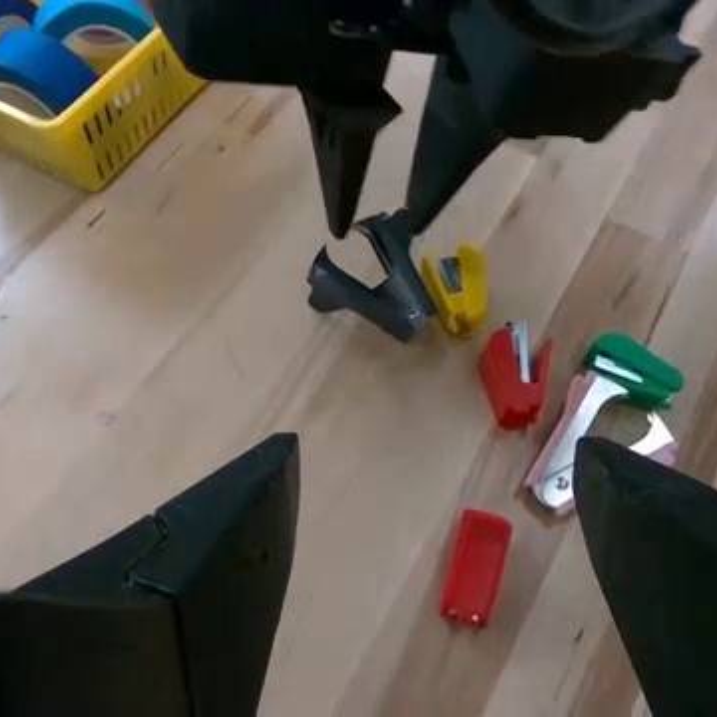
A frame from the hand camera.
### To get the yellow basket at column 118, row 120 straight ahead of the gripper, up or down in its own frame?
up

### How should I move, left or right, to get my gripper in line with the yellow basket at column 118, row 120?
left

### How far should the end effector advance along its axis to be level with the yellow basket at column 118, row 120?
221 mm

